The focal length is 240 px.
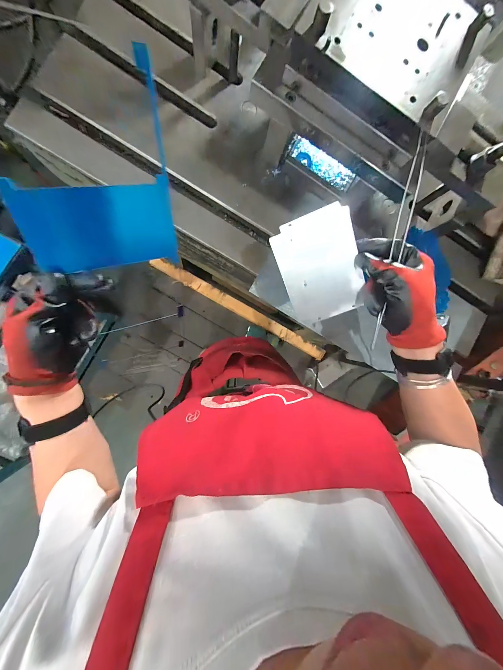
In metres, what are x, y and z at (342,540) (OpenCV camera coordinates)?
(0.064, 0.145, 0.167)

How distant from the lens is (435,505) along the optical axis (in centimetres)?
19.8

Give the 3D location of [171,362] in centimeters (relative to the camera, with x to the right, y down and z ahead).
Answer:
(-42.2, 14.7, 125.2)

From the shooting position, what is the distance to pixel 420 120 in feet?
1.083

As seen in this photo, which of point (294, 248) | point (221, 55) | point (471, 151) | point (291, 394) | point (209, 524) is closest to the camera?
point (209, 524)

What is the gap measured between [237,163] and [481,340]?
87.3 centimetres

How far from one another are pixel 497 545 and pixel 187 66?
2.619 feet

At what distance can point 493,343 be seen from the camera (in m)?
0.745

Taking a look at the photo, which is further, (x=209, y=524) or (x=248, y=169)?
(x=248, y=169)

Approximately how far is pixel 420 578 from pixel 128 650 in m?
0.182

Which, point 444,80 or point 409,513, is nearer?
point 409,513

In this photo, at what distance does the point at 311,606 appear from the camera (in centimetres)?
14.4

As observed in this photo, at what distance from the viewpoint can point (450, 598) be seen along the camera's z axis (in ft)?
0.500

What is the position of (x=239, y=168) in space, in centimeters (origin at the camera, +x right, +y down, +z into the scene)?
(-2.4, -34.2, 48.4)

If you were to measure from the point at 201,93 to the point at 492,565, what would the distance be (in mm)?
771

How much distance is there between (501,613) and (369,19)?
2.051ft

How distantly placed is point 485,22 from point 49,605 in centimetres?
78.2

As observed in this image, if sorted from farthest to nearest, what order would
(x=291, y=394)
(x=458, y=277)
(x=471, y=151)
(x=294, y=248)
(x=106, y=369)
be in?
(x=106, y=369)
(x=458, y=277)
(x=471, y=151)
(x=294, y=248)
(x=291, y=394)

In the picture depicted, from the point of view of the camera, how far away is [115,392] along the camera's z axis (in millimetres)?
1167

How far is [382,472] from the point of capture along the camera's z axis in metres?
0.204

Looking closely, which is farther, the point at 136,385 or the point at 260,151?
the point at 136,385

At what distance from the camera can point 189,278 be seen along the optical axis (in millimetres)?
1218

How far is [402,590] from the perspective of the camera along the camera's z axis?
0.498 ft
